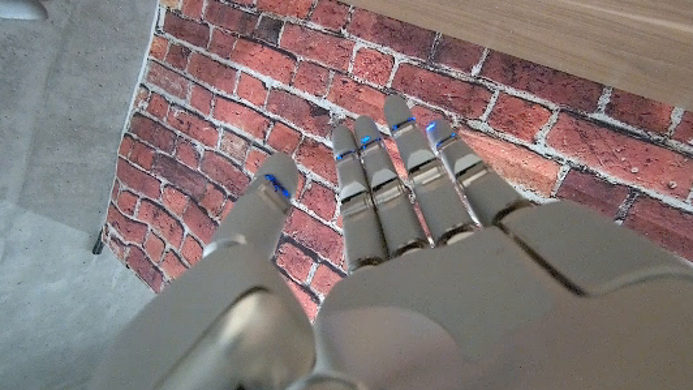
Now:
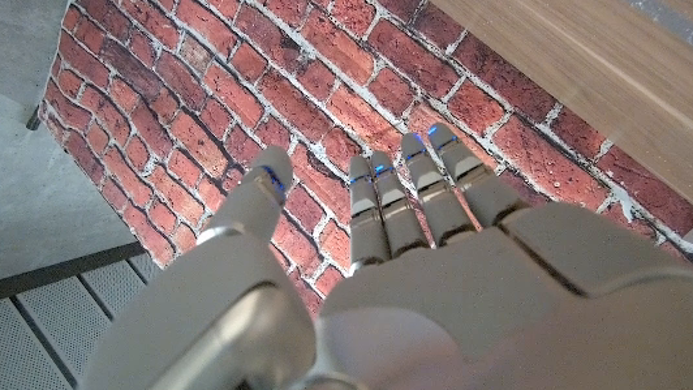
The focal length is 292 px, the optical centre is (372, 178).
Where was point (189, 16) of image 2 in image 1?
[225, 114]
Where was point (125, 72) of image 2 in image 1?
[174, 179]
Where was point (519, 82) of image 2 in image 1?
[556, 80]
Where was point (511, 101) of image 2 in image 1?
[554, 99]
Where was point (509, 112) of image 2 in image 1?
[556, 111]
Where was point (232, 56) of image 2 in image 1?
[268, 138]
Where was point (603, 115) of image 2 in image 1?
[666, 82]
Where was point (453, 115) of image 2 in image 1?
[497, 130]
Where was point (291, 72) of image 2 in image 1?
[325, 136]
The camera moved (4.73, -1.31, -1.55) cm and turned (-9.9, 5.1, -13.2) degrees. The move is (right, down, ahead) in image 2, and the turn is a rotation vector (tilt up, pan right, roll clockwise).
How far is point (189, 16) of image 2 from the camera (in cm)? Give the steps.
Match in image 1: (225, 114)
Lens distortion: small, but non-square pixels can throw off triangulation
Estimated depth ≈ 66.5 cm
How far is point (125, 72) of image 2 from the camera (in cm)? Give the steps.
Match in image 1: (174, 179)
Lens distortion: small, but non-square pixels can throw off triangulation
Estimated depth ≈ 71.8 cm
